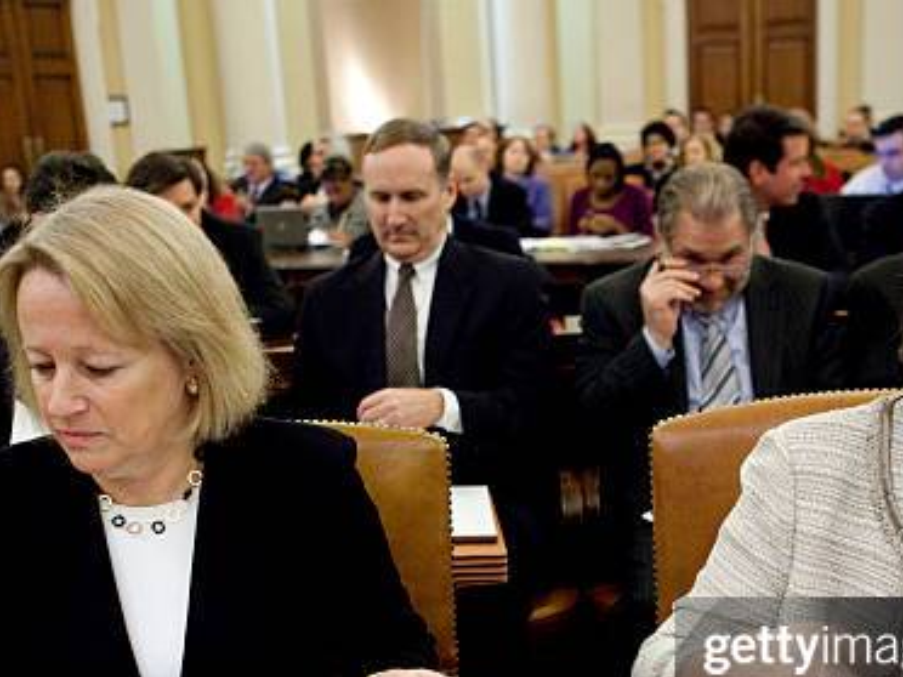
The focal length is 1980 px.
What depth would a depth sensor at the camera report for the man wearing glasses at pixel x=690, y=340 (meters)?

3.63 m

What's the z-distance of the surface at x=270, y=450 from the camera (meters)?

2.29 m

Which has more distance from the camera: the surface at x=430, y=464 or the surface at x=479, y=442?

the surface at x=479, y=442

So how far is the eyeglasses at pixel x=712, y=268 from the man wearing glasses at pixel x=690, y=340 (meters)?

0.15 m

